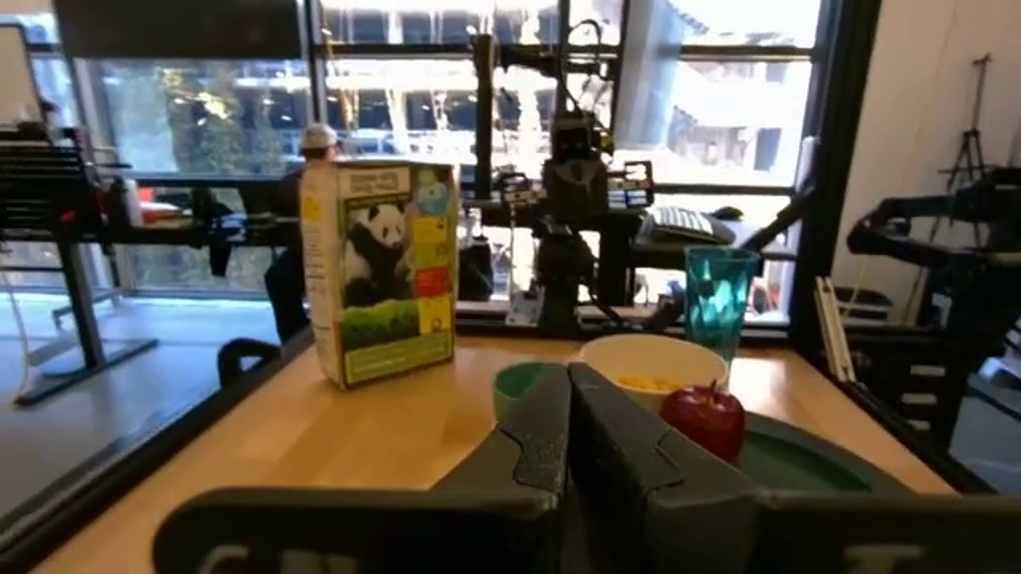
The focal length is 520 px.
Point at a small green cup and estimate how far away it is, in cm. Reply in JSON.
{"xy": [512, 380], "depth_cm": 44.8}
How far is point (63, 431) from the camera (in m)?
2.187
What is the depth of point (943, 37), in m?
2.752
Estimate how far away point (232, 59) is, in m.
3.459
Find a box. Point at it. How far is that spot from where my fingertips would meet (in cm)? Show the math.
Where the fingertips would meet: pixel (563, 382), depth ≈ 11.0 cm
Box: pixel (377, 204), depth ≈ 60.4 cm
Ahead = object depth - fingertip depth = 60.4 - 11.0 = 49.4 cm
Right of the fingertips ≈ -17.1 cm
Down from the fingertips ≈ -12.2 cm
Straight-line distance = √(ahead² + right² + down²) = √(49.4² + (-17.1)² + (-12.2)²) = 53.7 cm
